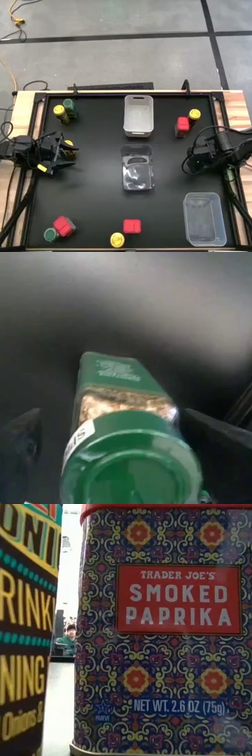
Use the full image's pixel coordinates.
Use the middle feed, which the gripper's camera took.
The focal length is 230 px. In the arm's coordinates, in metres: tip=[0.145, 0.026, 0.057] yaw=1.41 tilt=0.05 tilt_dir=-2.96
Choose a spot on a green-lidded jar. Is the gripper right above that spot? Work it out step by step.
Green-lidded jar: pixel (127, 455)
Where the gripper would land: (114, 418)
Gap right in the image ≈ 0.001 m
Gap up in the image ≈ 0.006 m, ignoring height (the point only appears below the landing spot because of the viewpoint)
Image right, in the arm's axes = (cos(yaw), sin(yaw)) = (cos(1.41), sin(1.41)) = (0.160, 0.987)
Image up, in the arm's axes = (-sin(yaw), cos(yaw)) = (-0.987, 0.160)
Move = gap right · image right + gap up · image up = 0.001 · (0.160, 0.987) + 0.006 · (-0.987, 0.160) = (-0.006, 0.002) m
New position = tip + move = (0.145, 0.026) + (-0.006, 0.002) = (0.139, 0.028) m
Distance to move = √((-0.006)² + 0.002²) = 0.006 m
Lined up (within 0.02 m)? 0.006 < 0.02, so yes
